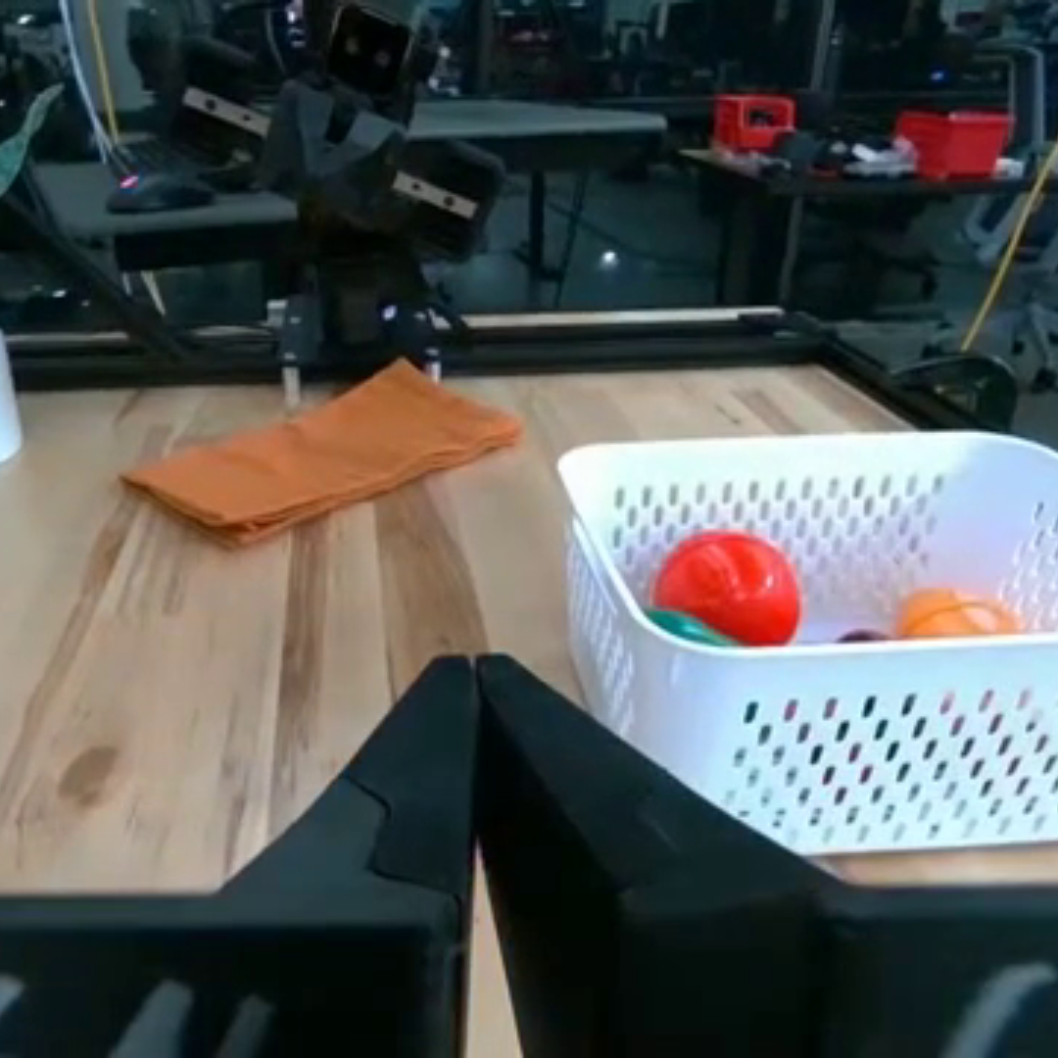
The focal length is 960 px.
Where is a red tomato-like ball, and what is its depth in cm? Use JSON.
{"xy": [724, 583], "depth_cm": 36.4}
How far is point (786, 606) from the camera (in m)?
0.358
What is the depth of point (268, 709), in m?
0.368
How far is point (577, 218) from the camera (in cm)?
368.7
